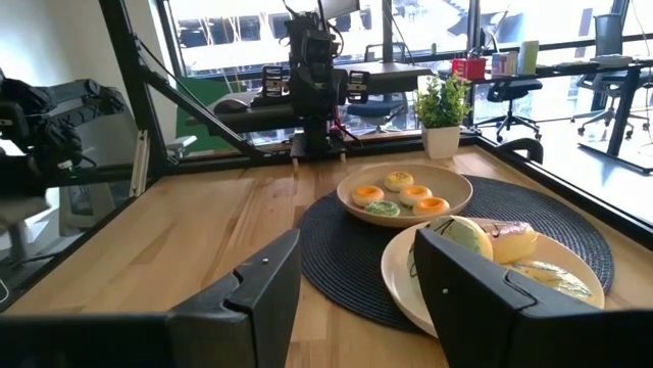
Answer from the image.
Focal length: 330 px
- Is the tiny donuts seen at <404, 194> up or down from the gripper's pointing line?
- The gripper should go down.
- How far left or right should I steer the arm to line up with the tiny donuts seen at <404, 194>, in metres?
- Maybe 0.096 metres to the right.
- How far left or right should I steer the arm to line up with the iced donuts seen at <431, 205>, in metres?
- Maybe 0.122 metres to the right.
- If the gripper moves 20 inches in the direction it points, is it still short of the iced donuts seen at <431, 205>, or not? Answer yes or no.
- no
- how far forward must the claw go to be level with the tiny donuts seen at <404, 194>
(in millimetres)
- Looks like 363 millimetres.
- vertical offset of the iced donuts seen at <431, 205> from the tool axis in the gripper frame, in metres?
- You'd move 0.129 metres down.
